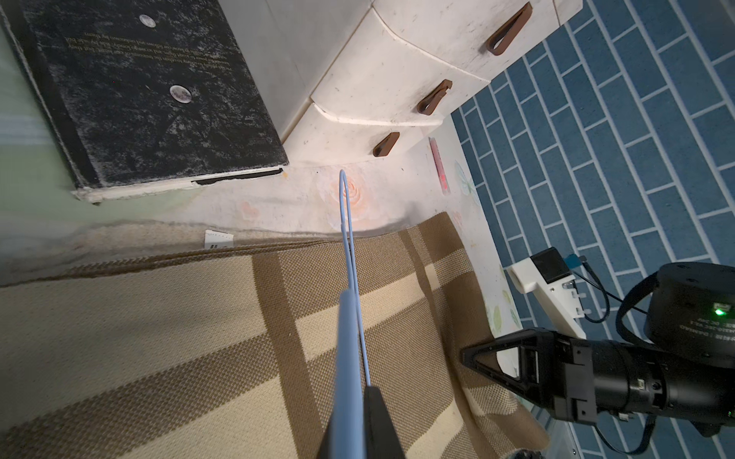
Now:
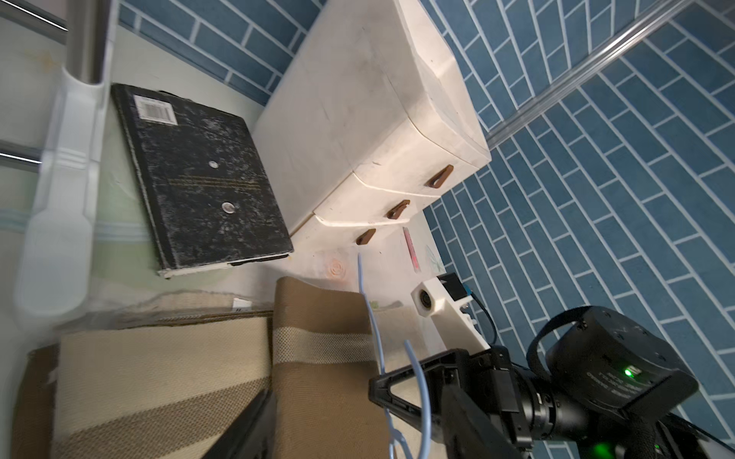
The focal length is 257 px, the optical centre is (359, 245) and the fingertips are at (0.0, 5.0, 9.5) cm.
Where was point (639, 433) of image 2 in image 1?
out of view
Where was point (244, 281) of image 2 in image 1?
[220, 208]
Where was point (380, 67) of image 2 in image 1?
out of view
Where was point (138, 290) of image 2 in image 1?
[45, 222]
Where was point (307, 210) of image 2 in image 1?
[301, 96]
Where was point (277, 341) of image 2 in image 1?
[273, 287]
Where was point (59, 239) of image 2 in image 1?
out of view
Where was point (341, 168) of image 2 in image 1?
[352, 6]
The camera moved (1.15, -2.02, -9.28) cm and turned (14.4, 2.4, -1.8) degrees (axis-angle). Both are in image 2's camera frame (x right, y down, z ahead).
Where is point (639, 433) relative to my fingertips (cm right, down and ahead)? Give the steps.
Match in image 1: out of view, so can't triangulate
Depth: about 19.1 cm
Right of the camera: about 21.0 cm
Down from the camera: about 13.1 cm
From the fingertips = (right, down, depth) - fingertips = (21.0, 13.1, 19.1) - (0.0, 5.0, 9.5) = (21.0, 8.1, 9.6) cm
Between the fingers? no
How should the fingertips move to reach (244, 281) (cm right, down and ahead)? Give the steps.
Match in image 1: (220, 208)
Lens distortion: small
With the camera's turn undone = (220, 208) rotated by (-14.4, -2.4, 1.8) degrees = (207, 268)
Shift in x = 207 - 244 = -37 px
Pixels from centre = 207 - 359 = -152 px
Depth = (focal length * move right - pixels from centre * move ahead) / shift = (257 * 1.15 - (-152) * (-9.28)) / (-37) = (295.55 - 1410.56) / (-37) = -1115.01 / (-37) = 30.1 cm
Right of the camera: about -13.4 cm
Down from the camera: about 3.9 cm
From the fingertips = (right, down, depth) - fingertips = (-13.4, 3.9, 30.1) - (0.0, 5.0, 9.5) = (-13.4, -1.1, 20.6) cm
Between the fingers? no
